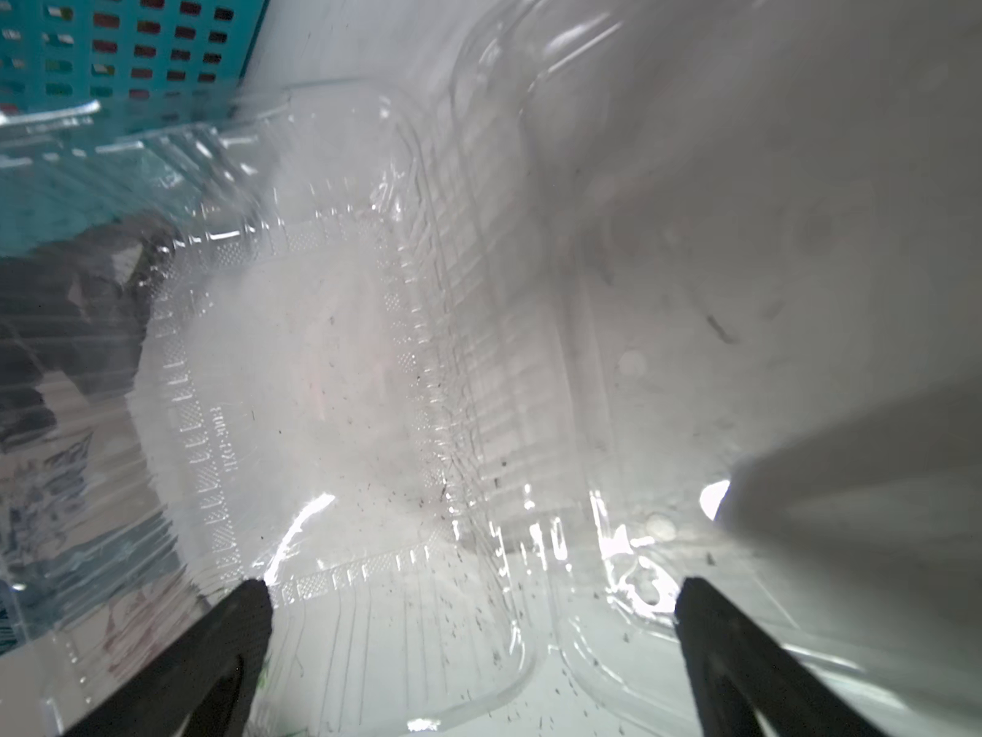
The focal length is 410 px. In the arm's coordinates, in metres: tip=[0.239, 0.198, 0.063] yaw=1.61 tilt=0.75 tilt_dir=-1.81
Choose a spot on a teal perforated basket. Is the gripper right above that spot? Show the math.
Teal perforated basket: pixel (78, 50)
Going straight down, the gripper lands at: (585, 498)
Gap right in the image ≈ -0.199 m
Gap up in the image ≈ 0.143 m
Image right, in the arm's axes = (cos(yaw), sin(yaw)) = (cos(1.61), sin(1.61)) = (-0.039, 0.999)
Image up, in the arm's axes = (-sin(yaw), cos(yaw)) = (-0.999, -0.039)
Move = gap right × image right + gap up × image up = -0.199 × (-0.039, 0.999) + 0.143 × (-0.999, -0.039) = (-0.135, -0.204) m
Goal = tip + move = (0.239, 0.198) + (-0.135, -0.204) = (0.104, -0.006) m
Length of the move = √((-0.135)² + (-0.204)²) = 0.245 m
Lined up (within 0.02 m)? 0.245 ≥ 0.02, so no
